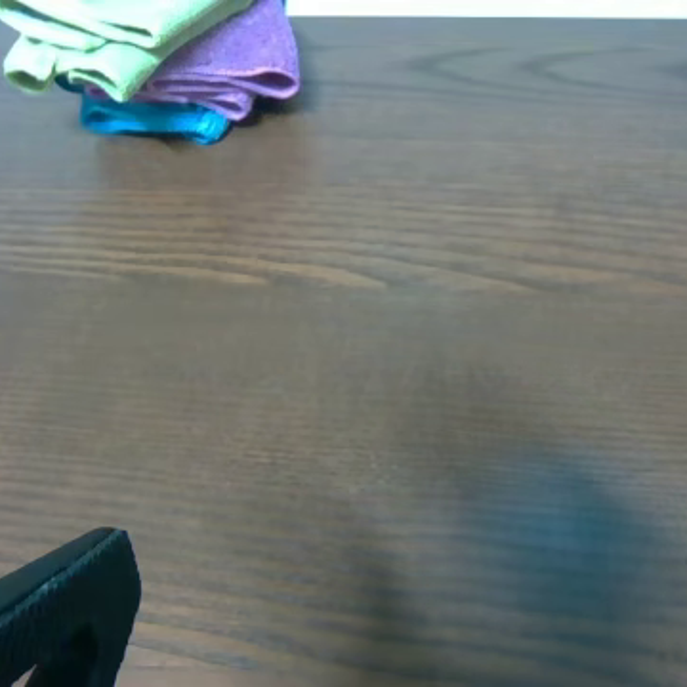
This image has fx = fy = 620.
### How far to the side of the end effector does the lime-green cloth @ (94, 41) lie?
left by 17.6 cm

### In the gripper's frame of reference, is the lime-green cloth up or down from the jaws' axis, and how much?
up by 7.4 cm

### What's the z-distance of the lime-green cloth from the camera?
33.6 cm

